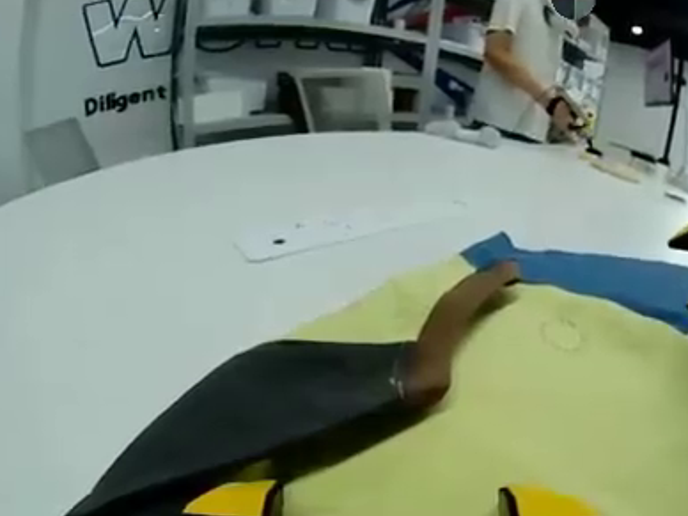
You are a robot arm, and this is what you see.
### Depth to the blue template at pixel (598, 275), please. Answer in centimeters. Format: JSON
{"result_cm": 28}

### Depth reading at the white strip at pixel (334, 226), in centimeters? Format: JSON
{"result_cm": 33}

### Work out how far the standing person at pixel (518, 48) is from the spot at pixel (222, 55). Answer in centimeters. Format: JSON
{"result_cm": 178}

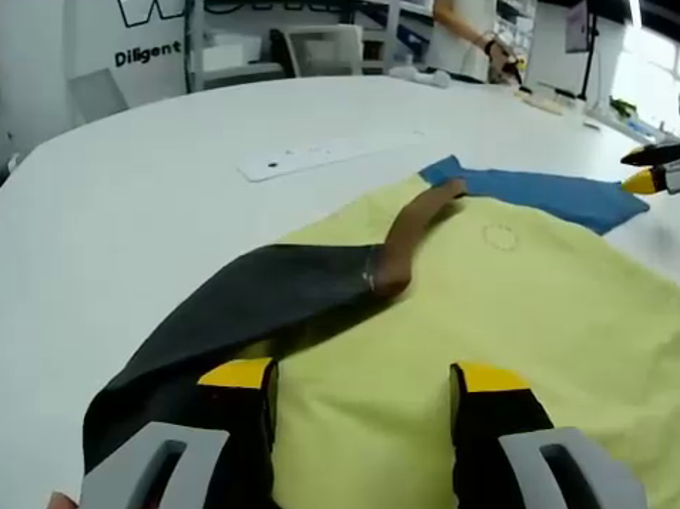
### Depth to the shirt at pixel (531, 318), please. Answer in centimeters. Format: JSON
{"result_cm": 14}

### Depth reading at the dark sleeve at pixel (245, 311), in centimeters? Format: JSON
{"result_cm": 13}

### Work out how far the shirt at pixel (531, 318) is from the white counter at pixel (117, 204). Answer in centimeters. Format: JSON
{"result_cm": 34}

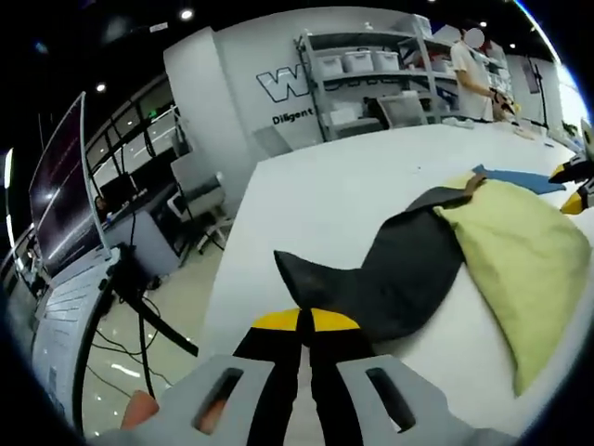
### Depth to the white wall at pixel (241, 102), please. Answer in centimeters. Format: JSON
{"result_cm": 208}

### Depth reading at the spot at pixel (284, 150), in centimeters? Format: JSON
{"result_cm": 190}

### Work out how far the black sleeve at pixel (390, 274) is from the white wall at pixel (241, 102). Answer in centimeters. Format: JSON
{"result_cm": 259}

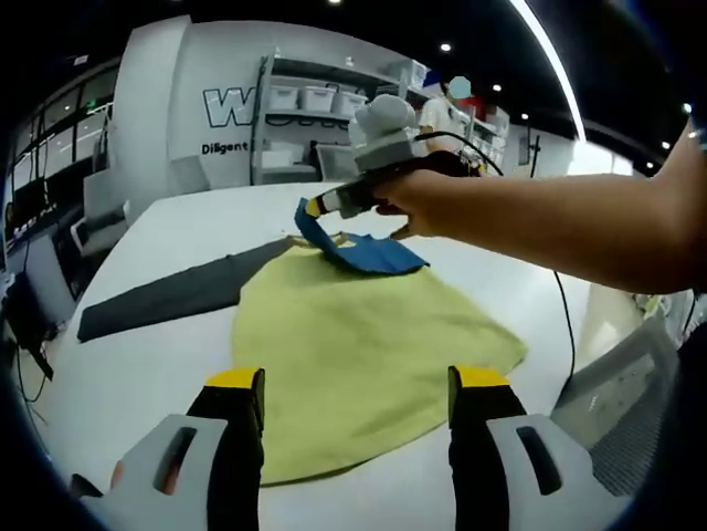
### Depth to the spot at pixel (262, 170), please. Answer in centimeters. Format: JSON
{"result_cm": 180}

### Depth reading at the blue sleeve at pixel (370, 254), in centimeters? Format: JSON
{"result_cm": 46}

### Work out how far the spot at pixel (262, 170) is from the blue sleeve at pixel (370, 254). Answer in centimeters. Format: JSON
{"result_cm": 178}

